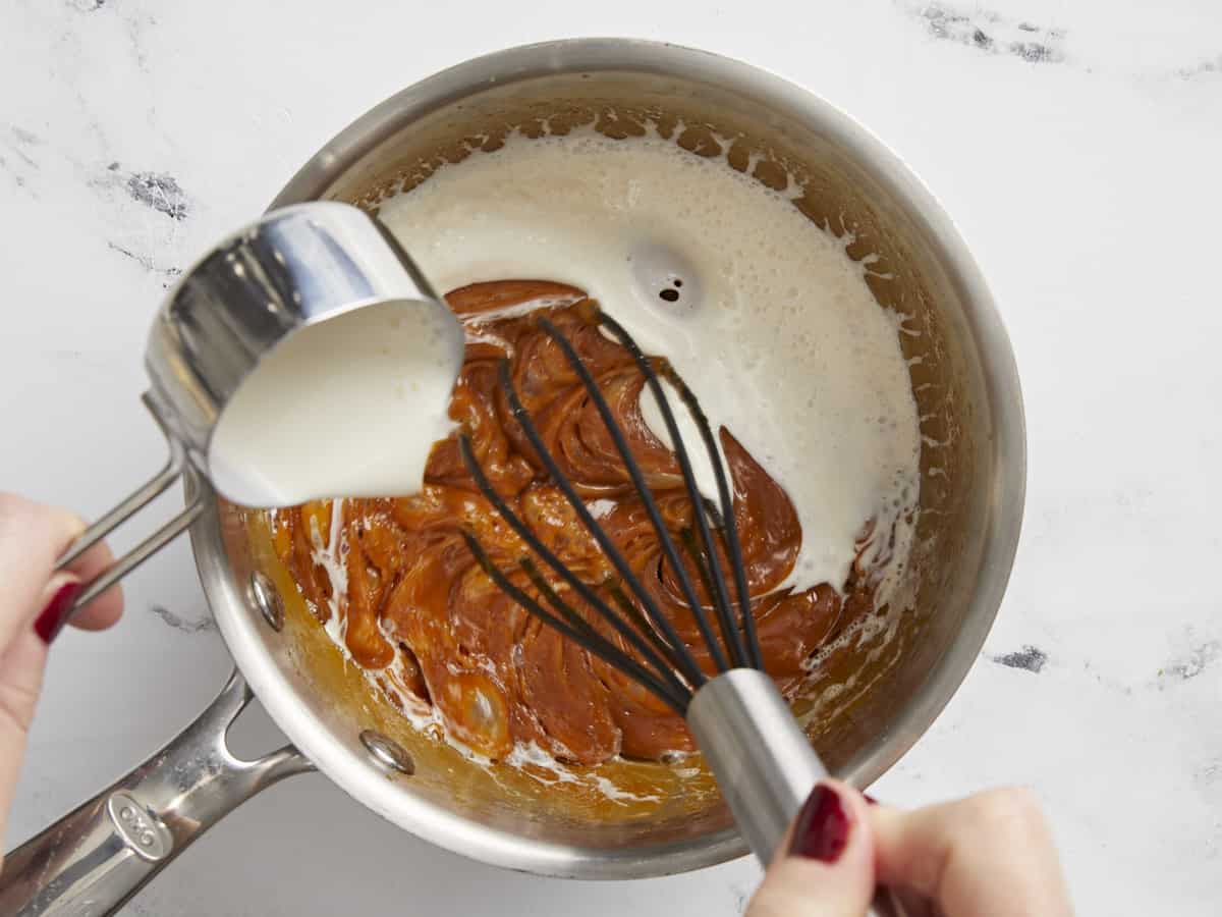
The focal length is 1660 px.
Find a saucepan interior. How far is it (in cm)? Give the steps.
Pixel: (951, 463)
Endpoints: (511, 866), (817, 102)
Apparent size = √((817 - 511)² + (866 - 102)²) = 823 px
Real size ≈ 21.3 cm
Depth = focal length × real size / apparent size = 1660 × 21.3 / 823 = 43.0 cm
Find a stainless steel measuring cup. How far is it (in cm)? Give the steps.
Pixel: (242, 334)
Endpoints: (59, 564), (355, 209)
Apparent size = √((355 - 59)² + (564 - 209)²) = 462 px
Real size ≈ 10.1 cm
Depth = focal length × real size / apparent size = 1660 × 10.1 / 462 = 36.3 cm
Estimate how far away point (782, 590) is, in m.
0.49
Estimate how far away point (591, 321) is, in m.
0.48
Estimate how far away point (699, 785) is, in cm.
46.2
